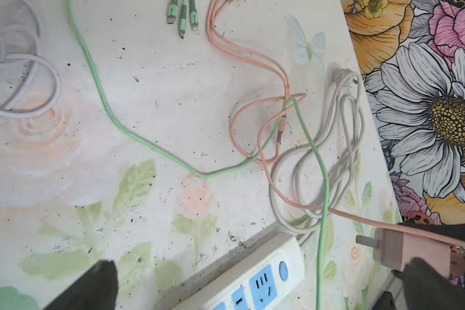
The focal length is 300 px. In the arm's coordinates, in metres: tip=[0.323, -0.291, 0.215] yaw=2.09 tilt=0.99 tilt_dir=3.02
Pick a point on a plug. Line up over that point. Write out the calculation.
Plug: at (399, 246)
Where the gripper would land: (93, 230)
Gap right in the image ~ 0.153 m
Gap up in the image ~ -0.008 m
Image right, in the arm's axes = (cos(yaw), sin(yaw)) = (cos(2.09), sin(2.09)) = (-0.496, 0.868)
Image up, in the arm's axes = (-sin(yaw), cos(yaw)) = (-0.868, -0.496)
Move = gap right * image right + gap up * image up = 0.153 * (-0.496, 0.868) + (-0.008) * (-0.868, -0.496) = (-0.069, 0.137) m
New position = tip + move = (0.323, -0.291) + (-0.069, 0.137) = (0.254, -0.154) m
Distance to move = sqrt((-0.069)**2 + 0.137**2) = 0.153 m
Lined up before moving (within 0.02 m)? 0.153 >= 0.02, so no
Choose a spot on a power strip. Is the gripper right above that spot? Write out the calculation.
Power strip: at (244, 293)
Where the gripper would land: (93, 230)
Gap right in the image ~ 0.141 m
Gap up in the image ~ -0.064 m
Image right, in the arm's axes = (cos(yaw), sin(yaw)) = (cos(2.09), sin(2.09)) = (-0.496, 0.868)
Image up, in the arm's axes = (-sin(yaw), cos(yaw)) = (-0.868, -0.496)
Move = gap right * image right + gap up * image up = 0.141 * (-0.496, 0.868) + (-0.064) * (-0.868, -0.496) = (-0.014, 0.154) m
New position = tip + move = (0.323, -0.291) + (-0.014, 0.154) = (0.309, -0.137) m
Distance to move = sqrt((-0.014)**2 + 0.154**2) = 0.155 m
Lined up (within 0.02 m)? 0.155 >= 0.02, so no
